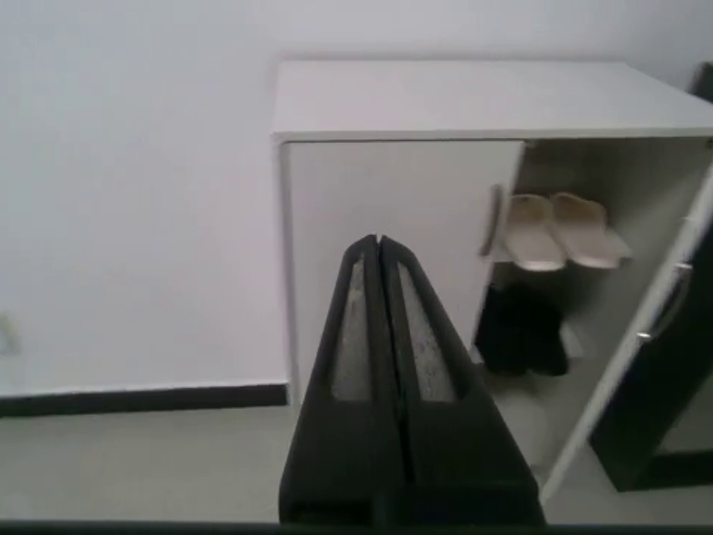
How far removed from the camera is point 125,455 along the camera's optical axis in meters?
0.94

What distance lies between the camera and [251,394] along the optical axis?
1010mm

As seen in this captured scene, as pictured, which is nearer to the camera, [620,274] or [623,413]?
[620,274]

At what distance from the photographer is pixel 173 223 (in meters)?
0.76

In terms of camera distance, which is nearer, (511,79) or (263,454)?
(511,79)

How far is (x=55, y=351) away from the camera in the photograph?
2.915 feet

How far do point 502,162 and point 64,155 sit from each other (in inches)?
23.31

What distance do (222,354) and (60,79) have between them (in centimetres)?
54.2

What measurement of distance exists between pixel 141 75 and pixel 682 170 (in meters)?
0.67

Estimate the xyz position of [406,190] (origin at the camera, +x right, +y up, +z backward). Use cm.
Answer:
(4.8, 7.4, -47.9)

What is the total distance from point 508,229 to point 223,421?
27.48 inches

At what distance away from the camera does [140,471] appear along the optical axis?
0.91 m

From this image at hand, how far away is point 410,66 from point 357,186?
24.6cm

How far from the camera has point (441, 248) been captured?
0.53m

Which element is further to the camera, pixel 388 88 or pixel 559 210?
pixel 559 210

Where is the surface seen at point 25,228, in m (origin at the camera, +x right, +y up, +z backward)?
(-0.512, 0.061, -0.732)

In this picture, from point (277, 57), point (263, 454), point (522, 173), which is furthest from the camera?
point (263, 454)

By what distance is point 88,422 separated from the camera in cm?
97.9

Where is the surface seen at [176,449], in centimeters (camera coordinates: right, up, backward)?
(-36.0, -36.3, -95.0)

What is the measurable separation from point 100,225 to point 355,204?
1.577 ft

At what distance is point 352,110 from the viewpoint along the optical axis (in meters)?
0.47

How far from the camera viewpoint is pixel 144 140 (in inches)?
26.69

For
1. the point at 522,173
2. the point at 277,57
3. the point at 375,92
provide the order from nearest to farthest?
the point at 375,92
the point at 277,57
the point at 522,173
